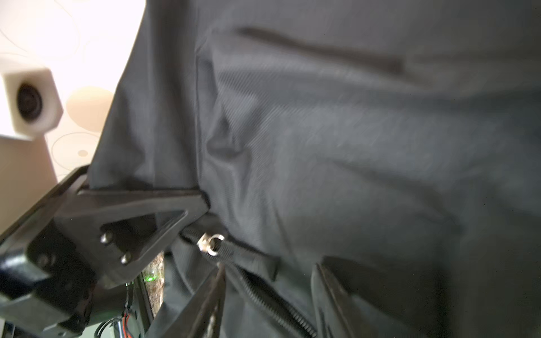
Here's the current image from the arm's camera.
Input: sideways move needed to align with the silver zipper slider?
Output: Looks like 1.8 inches to the left.
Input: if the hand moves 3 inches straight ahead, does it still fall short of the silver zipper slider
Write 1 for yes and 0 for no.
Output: 0
